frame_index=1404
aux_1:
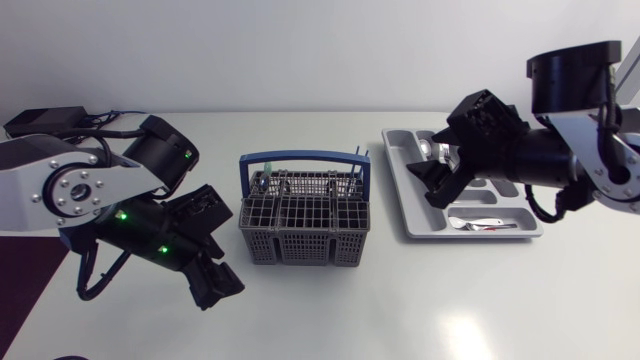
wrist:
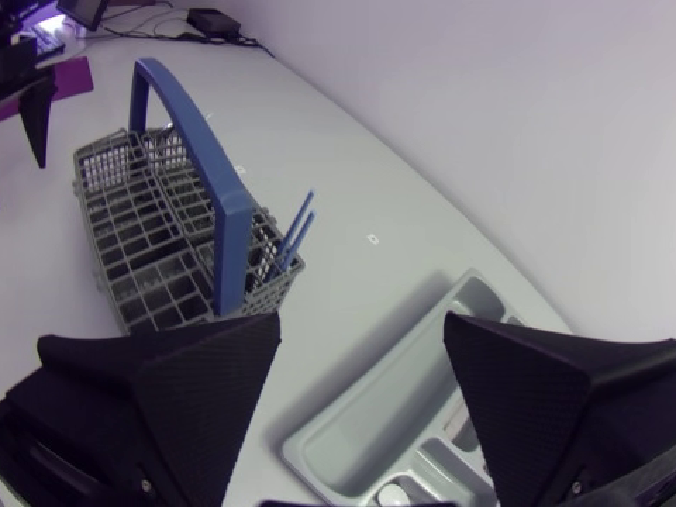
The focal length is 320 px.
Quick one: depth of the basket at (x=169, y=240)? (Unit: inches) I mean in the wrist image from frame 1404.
8.4 inches
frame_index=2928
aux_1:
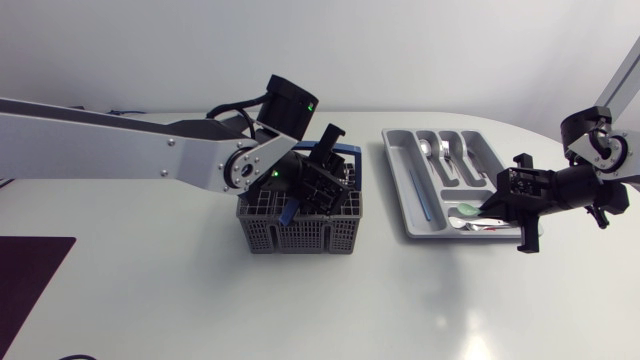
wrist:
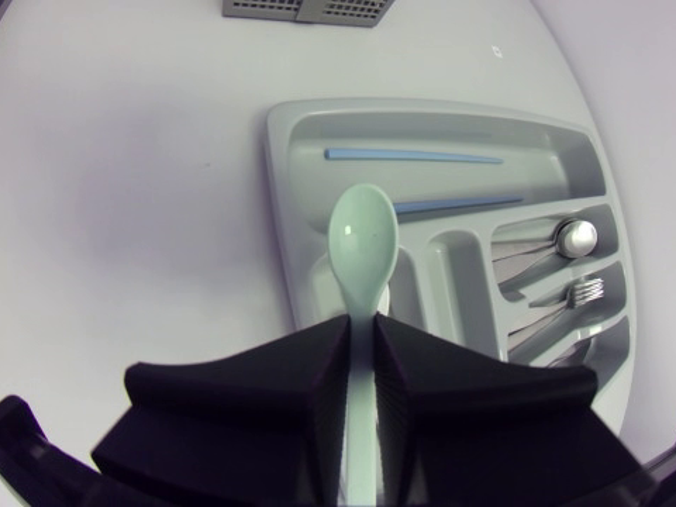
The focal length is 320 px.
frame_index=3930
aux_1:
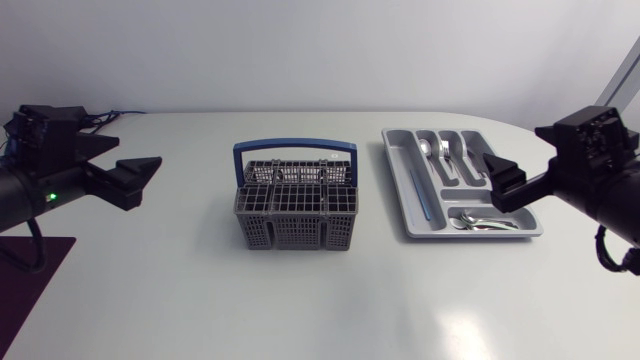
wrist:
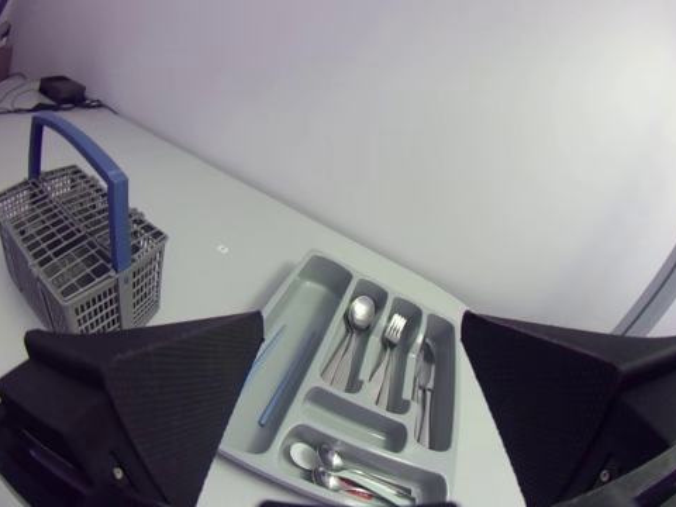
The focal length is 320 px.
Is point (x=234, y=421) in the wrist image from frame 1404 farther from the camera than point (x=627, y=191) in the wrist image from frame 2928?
no
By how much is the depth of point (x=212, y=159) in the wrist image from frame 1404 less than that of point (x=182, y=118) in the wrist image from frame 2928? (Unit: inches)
1.3 inches
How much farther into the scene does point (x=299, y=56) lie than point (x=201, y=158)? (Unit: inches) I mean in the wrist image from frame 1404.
25.2 inches
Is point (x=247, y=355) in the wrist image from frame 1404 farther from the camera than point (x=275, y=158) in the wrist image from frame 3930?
no
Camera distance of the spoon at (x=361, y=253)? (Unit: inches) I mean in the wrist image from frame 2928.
4.0 inches
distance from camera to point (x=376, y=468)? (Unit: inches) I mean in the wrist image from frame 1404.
10.1 inches
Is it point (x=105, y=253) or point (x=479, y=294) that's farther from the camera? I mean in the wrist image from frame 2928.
point (x=479, y=294)
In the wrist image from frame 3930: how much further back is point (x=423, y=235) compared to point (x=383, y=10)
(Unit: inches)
7.7 inches
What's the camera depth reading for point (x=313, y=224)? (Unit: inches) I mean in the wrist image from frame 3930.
28.8 inches
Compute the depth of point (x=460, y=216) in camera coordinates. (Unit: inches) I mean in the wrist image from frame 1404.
24.8 inches
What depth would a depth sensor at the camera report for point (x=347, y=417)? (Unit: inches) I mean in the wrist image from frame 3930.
13.4 inches
